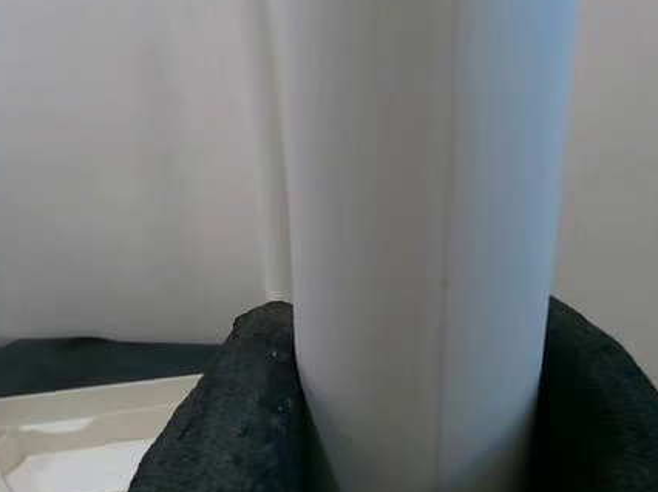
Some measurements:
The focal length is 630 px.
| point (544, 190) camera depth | 6 centimetres |
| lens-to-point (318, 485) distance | 7 centimetres |
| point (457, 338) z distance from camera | 6 centimetres |
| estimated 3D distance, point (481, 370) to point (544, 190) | 2 centimetres |
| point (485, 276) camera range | 6 centimetres |
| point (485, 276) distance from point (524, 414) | 2 centimetres |
